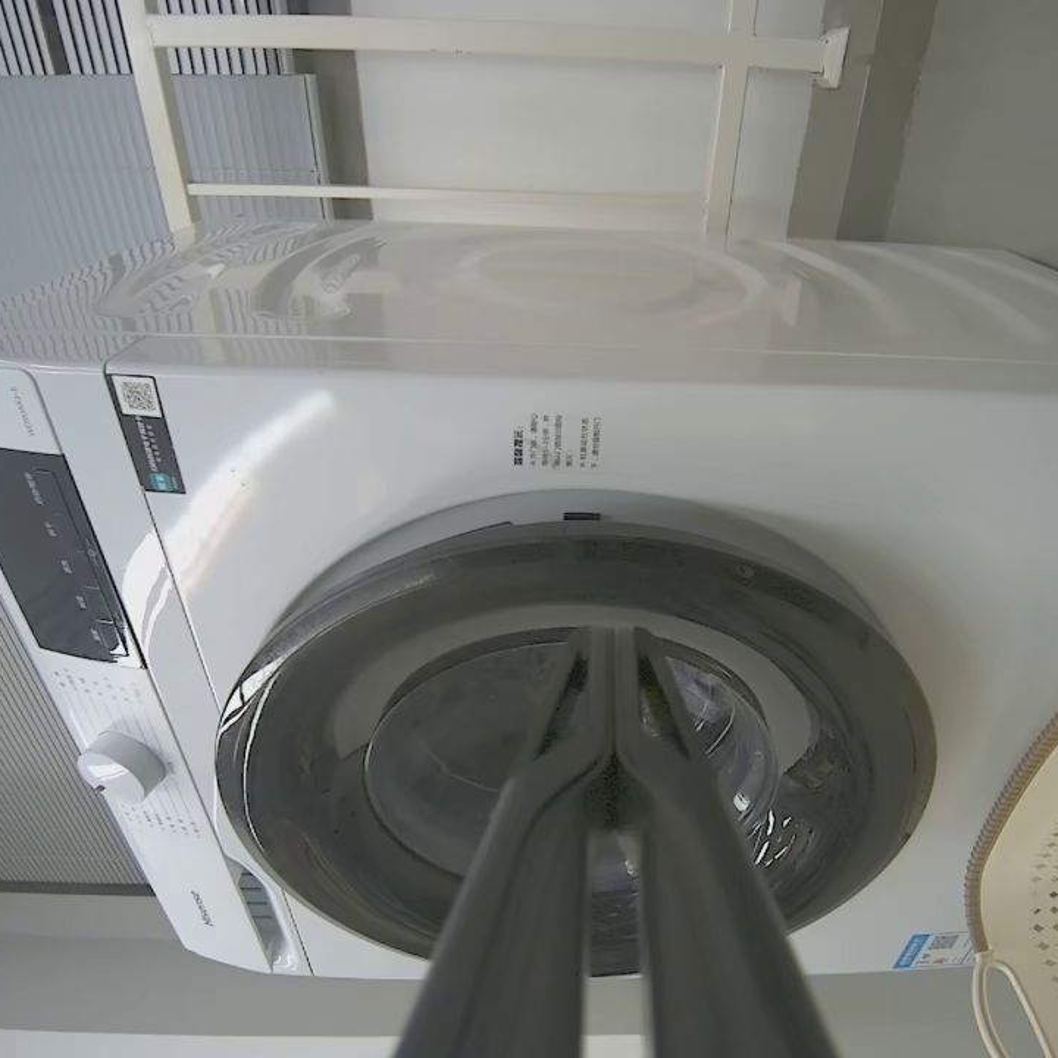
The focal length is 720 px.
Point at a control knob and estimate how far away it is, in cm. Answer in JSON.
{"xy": [122, 763], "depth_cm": 48.2}
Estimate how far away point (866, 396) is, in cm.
35.9
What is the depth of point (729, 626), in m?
0.375
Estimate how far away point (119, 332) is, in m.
0.383
